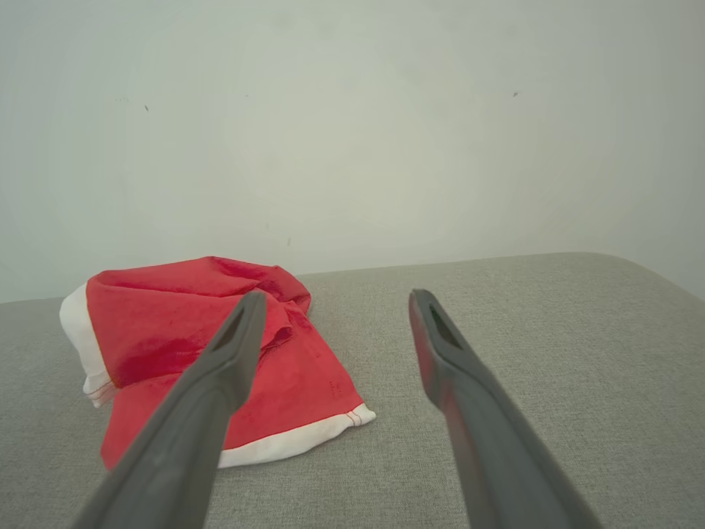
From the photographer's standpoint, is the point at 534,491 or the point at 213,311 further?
the point at 213,311

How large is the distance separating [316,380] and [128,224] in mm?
552

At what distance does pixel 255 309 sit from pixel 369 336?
239 millimetres

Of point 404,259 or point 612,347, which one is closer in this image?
point 612,347

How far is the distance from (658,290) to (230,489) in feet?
1.506

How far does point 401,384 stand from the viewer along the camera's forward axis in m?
0.274

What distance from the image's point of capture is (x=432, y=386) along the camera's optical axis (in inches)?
3.46

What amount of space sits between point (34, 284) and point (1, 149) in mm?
254

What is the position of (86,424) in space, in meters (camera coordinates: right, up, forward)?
(-0.209, -0.125, 0.267)

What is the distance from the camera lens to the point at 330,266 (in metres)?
0.654

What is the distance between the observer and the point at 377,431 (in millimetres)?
238

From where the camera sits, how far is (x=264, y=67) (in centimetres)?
55.0

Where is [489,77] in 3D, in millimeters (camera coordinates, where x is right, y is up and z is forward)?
(201, 273, 542)

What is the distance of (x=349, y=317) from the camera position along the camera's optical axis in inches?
14.44

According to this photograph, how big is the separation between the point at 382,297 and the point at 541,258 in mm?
240

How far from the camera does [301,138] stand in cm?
58.1

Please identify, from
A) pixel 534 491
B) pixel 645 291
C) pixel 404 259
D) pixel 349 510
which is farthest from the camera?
pixel 404 259

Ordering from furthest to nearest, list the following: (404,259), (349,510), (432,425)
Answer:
(404,259) > (432,425) > (349,510)

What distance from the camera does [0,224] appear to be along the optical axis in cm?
64.8

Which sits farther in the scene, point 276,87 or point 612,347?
point 276,87

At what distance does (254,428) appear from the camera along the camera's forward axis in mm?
228

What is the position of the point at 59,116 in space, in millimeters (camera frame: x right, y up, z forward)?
(-474, 241, 583)

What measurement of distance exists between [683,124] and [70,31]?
0.937m
